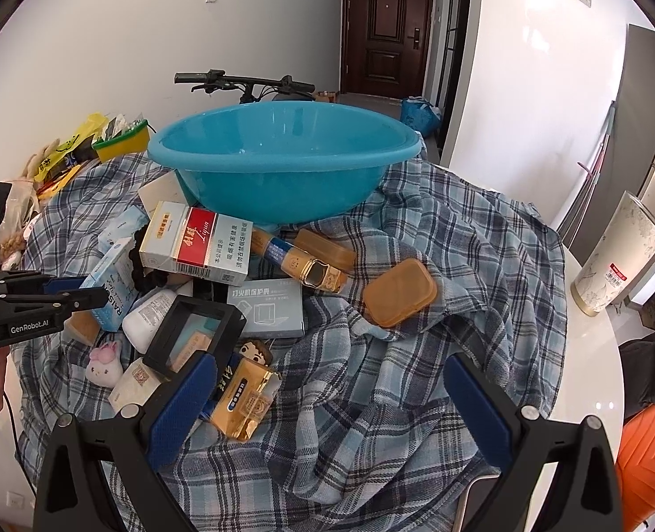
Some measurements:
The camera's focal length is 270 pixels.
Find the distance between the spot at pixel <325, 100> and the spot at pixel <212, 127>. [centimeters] 251 centimetres
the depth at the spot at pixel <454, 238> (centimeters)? 30 centimetres
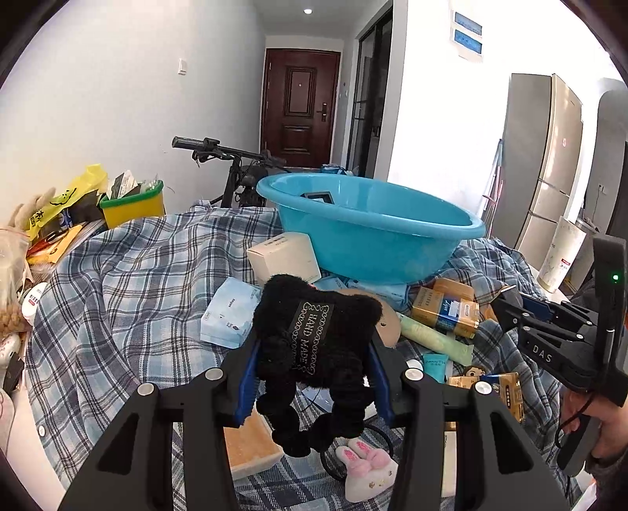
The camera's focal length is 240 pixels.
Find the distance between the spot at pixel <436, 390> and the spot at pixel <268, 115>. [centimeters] 428 centimetres
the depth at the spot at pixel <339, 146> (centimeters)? 330 centimetres
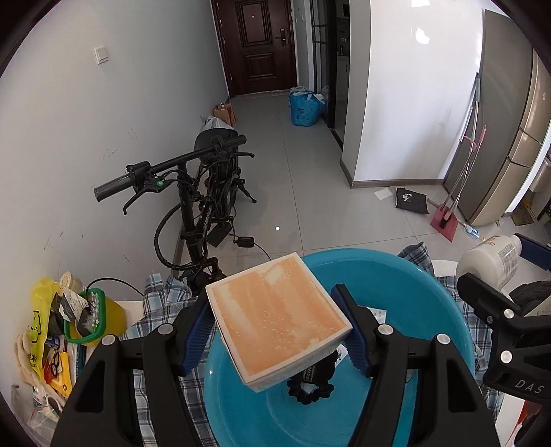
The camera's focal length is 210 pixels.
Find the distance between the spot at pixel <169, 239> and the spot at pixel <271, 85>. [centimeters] 323 centimetres
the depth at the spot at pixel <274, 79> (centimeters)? 296 centimetres
